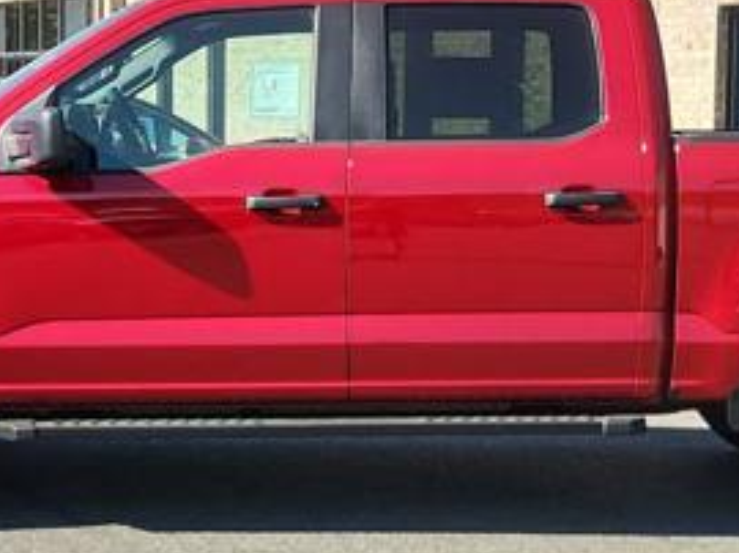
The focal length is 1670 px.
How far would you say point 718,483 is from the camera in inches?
283

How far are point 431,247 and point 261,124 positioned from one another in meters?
0.77

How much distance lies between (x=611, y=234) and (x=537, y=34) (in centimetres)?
82

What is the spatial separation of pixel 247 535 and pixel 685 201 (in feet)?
6.60

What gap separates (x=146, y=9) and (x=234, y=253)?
3.18 ft

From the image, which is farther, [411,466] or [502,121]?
[411,466]

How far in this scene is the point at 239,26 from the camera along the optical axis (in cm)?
621

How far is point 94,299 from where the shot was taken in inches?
235

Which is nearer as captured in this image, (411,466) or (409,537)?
(409,537)

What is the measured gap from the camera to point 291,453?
7753 mm

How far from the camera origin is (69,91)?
238 inches

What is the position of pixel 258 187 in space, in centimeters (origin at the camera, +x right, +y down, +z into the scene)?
(-39, -32, 595)

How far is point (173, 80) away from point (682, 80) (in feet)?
29.3

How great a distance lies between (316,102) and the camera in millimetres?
6091

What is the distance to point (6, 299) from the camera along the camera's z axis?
5.97 meters

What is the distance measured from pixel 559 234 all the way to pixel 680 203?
46 centimetres

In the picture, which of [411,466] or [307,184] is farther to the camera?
[411,466]

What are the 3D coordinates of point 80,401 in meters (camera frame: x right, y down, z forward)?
(-1.05, 0.45, 6.08)

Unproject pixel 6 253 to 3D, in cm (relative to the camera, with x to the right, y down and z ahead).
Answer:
(-128, -8, 594)

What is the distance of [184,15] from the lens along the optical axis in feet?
20.2

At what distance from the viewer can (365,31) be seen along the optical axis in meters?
6.15
